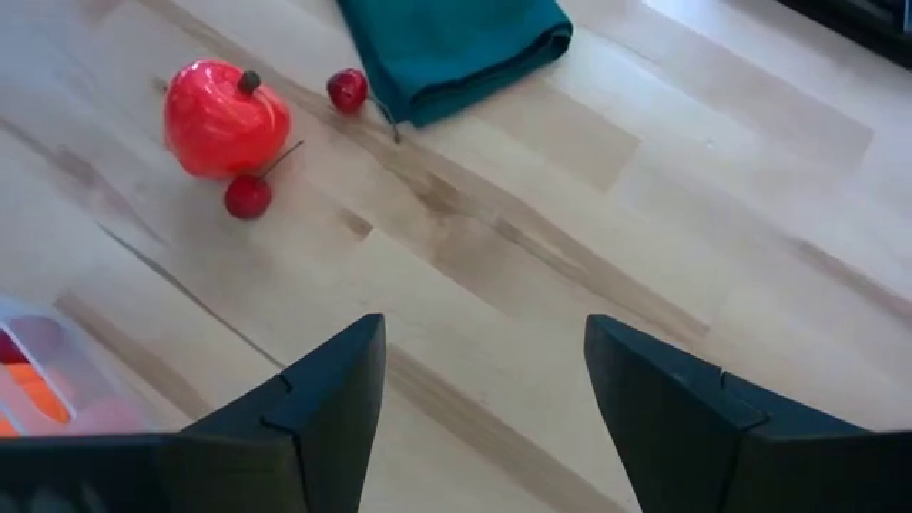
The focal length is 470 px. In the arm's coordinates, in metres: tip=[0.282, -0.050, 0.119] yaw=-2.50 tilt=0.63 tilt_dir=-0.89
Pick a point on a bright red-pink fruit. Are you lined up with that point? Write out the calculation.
Bright red-pink fruit: pixel (215, 116)
Going straight down, the gripper lands at: (483, 361)
Error right in the image ≈ -0.124 m
Error up in the image ≈ 0.110 m
Image right, in the arm's axes = (cos(yaw), sin(yaw)) = (cos(-2.50), sin(-2.50)) = (-0.801, -0.598)
Image up, in the arm's axes = (-sin(yaw), cos(yaw)) = (0.598, -0.801)
Move = error right * image right + error up * image up = -0.124 * (-0.801, -0.598) + 0.110 * (0.598, -0.801) = (0.165, -0.014) m
Target = tip + move = (0.282, -0.050) + (0.165, -0.014) = (0.447, -0.064) m
Distance to move = sqrt(0.165^2 + (-0.014)^2) = 0.166 m
Lined up (within 0.02 m)? 0.166 >= 0.02, so no
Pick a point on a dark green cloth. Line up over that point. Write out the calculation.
Dark green cloth: pixel (455, 46)
Going straight down, the gripper lands at: (483, 361)
Error right in the image ≈ -0.013 m
Error up in the image ≈ 0.180 m
Image right, in the arm's axes = (cos(yaw), sin(yaw)) = (cos(-2.50), sin(-2.50)) = (-0.801, -0.598)
Image up, in the arm's axes = (-sin(yaw), cos(yaw)) = (0.598, -0.801)
Move = error right * image right + error up * image up = -0.013 * (-0.801, -0.598) + 0.180 * (0.598, -0.801) = (0.118, -0.136) m
Target = tip + move = (0.282, -0.050) + (0.118, -0.136) = (0.400, -0.186) m
Distance to move = sqrt(0.118^2 + (-0.136)^2) = 0.180 m
Lined up before the move (within 0.02 m)? 0.180 >= 0.02, so no
